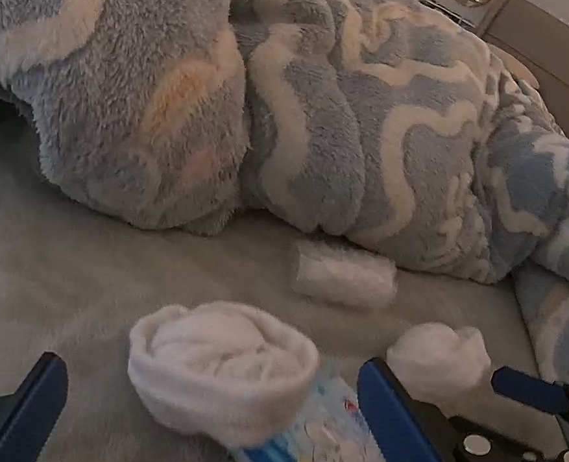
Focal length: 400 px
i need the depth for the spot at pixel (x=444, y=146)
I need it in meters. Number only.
0.263

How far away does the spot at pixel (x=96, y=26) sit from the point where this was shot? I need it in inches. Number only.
4.6

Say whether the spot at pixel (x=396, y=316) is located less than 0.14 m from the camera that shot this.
no

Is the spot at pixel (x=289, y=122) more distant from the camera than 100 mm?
yes

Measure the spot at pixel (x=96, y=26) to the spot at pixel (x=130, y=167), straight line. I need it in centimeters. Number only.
6.2

